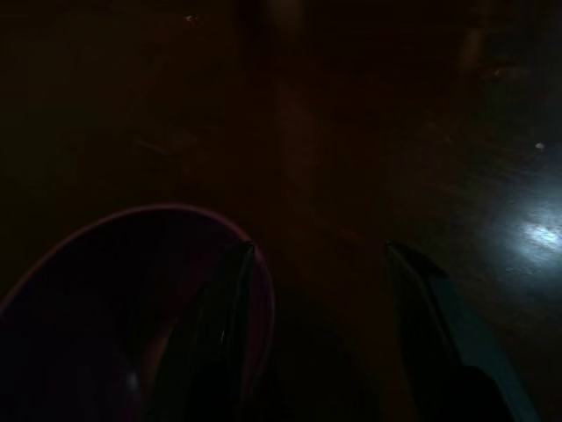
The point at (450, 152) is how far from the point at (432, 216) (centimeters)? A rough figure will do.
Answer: 6cm
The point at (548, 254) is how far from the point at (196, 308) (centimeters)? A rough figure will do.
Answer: 18cm
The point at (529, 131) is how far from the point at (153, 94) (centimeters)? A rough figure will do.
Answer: 29cm
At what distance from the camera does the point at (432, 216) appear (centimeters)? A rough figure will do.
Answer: 20cm
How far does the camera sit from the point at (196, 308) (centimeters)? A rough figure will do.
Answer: 8cm
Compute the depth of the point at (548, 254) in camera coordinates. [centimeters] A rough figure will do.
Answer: 18cm
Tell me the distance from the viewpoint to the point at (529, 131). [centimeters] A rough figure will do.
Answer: 23cm
